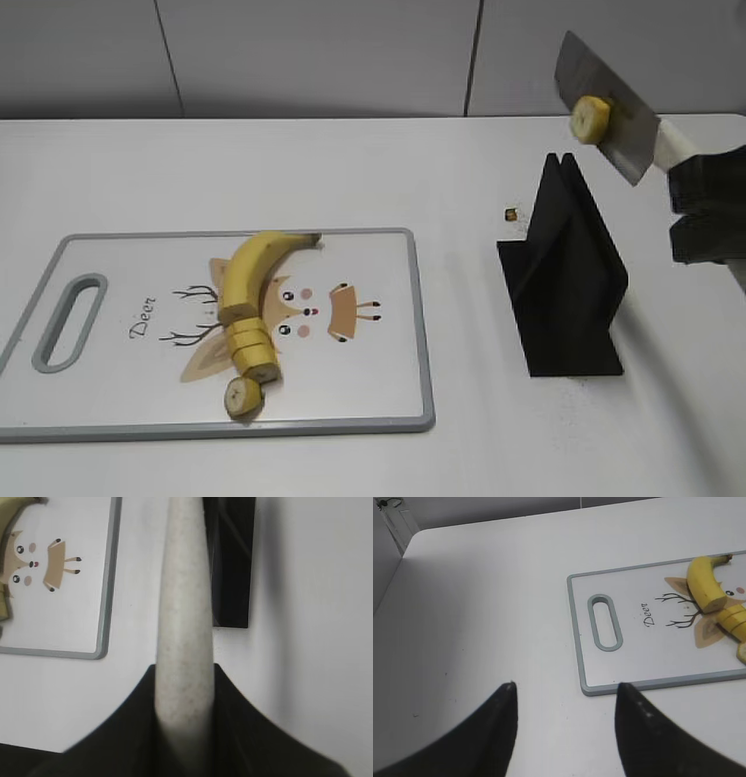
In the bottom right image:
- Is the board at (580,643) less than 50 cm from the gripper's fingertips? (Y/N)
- Y
